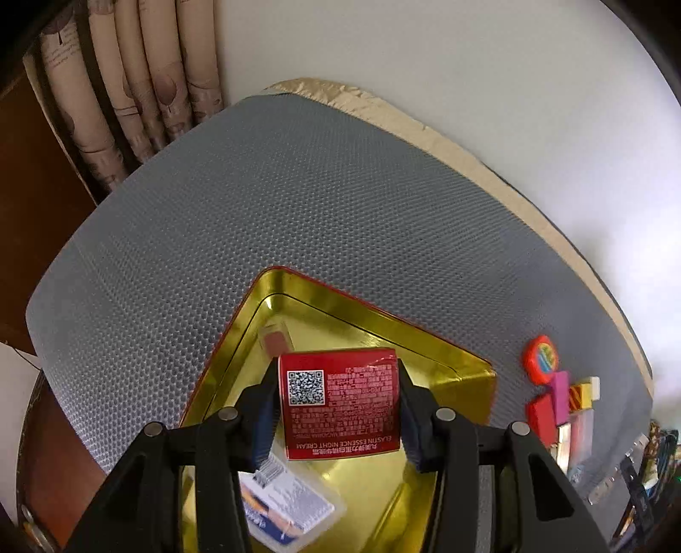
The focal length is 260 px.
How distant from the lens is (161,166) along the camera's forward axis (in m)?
0.238

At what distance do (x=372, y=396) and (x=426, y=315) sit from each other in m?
0.141

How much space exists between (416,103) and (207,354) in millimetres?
432

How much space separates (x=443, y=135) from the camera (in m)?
0.343

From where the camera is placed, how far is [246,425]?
0.074 metres

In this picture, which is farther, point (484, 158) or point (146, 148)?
point (146, 148)

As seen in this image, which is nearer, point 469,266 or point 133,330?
point 133,330

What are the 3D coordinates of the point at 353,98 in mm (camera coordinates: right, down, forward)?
(26, -295, 324)

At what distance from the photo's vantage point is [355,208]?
0.815ft

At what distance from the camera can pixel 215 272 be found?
0.666 ft

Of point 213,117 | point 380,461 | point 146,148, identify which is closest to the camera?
point 380,461

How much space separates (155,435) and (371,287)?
190 mm

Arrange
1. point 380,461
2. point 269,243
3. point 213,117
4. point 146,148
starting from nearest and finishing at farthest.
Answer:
point 380,461, point 269,243, point 213,117, point 146,148

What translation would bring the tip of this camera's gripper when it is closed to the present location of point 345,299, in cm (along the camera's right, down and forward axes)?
(0.5, -2.9, 2.7)

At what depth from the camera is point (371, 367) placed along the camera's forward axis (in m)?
0.099

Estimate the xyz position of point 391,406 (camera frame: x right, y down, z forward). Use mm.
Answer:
(22, 46, 94)

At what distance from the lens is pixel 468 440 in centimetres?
6.2

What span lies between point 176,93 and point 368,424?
2.147ft

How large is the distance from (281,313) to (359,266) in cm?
8.0

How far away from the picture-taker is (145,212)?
0.214 meters

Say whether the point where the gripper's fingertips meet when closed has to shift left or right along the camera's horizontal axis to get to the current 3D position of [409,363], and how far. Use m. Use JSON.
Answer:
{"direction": "right", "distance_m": 0.057}

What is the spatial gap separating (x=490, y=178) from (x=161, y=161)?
1.462ft

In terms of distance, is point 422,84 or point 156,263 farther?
point 422,84

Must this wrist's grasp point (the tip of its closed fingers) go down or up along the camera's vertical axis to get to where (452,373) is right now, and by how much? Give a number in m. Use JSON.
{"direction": "down", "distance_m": 0.032}

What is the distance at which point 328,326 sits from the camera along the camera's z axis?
19.5 centimetres

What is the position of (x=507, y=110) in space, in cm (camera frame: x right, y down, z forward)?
(24.1, -25.3, 24.4)

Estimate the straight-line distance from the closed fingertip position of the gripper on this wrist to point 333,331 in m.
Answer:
0.065
